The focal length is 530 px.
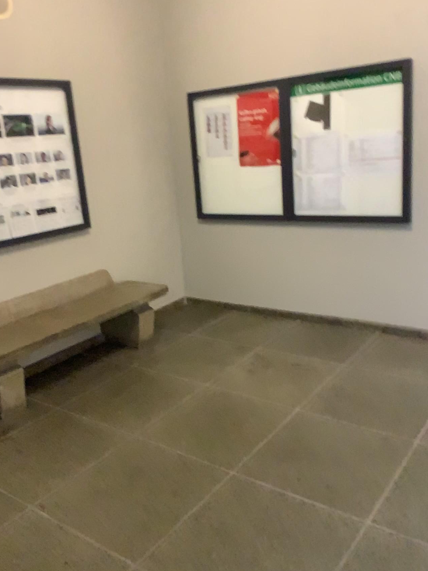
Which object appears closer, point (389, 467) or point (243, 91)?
point (389, 467)

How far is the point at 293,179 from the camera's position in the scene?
4.34 meters

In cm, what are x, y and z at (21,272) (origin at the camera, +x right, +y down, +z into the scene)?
(-141, -9, 388)

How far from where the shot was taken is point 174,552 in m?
2.16

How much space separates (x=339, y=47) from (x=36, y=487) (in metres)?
3.49

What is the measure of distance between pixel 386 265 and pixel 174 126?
2.29m

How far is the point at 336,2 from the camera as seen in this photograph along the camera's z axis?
3.81 meters

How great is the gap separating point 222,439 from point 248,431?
0.50 ft

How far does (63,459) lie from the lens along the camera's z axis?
2861 millimetres

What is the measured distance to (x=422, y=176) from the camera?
3.77 metres

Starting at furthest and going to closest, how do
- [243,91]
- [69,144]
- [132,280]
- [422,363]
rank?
1. [132,280]
2. [243,91]
3. [69,144]
4. [422,363]

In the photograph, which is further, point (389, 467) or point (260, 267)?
point (260, 267)

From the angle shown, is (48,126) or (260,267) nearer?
(48,126)

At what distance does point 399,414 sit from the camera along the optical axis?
10.0 ft

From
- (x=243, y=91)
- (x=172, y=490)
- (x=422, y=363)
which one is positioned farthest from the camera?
(x=243, y=91)

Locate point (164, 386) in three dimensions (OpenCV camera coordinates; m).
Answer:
(-0.33, 0.68, 3.64)

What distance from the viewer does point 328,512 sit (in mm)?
2336

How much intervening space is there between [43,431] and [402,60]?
11.0 feet

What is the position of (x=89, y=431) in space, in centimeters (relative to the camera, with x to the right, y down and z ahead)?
(-72, 85, 312)

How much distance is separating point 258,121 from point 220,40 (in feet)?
2.47

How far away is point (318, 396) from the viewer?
3318mm

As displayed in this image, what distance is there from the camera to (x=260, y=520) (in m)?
2.32

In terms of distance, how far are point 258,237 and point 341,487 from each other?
2612mm
